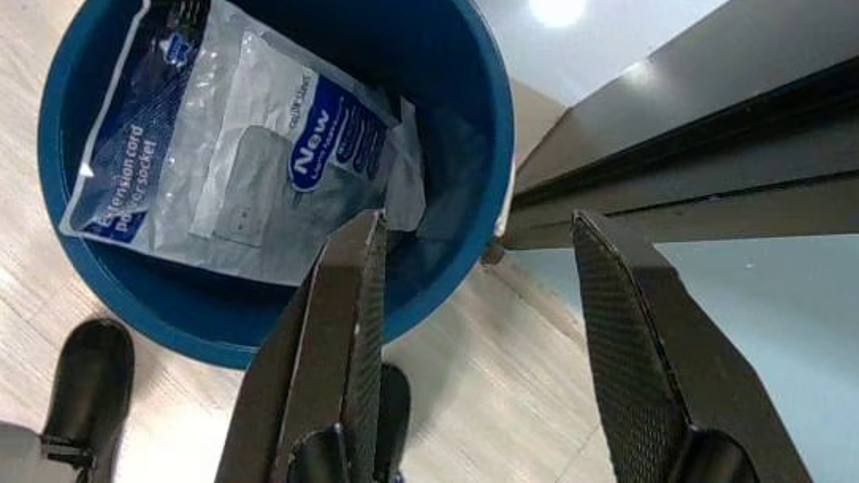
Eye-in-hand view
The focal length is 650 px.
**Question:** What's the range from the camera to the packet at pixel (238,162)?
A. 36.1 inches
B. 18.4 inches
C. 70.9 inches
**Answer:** B

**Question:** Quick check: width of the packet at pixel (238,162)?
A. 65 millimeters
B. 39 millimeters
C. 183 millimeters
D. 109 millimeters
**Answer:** C

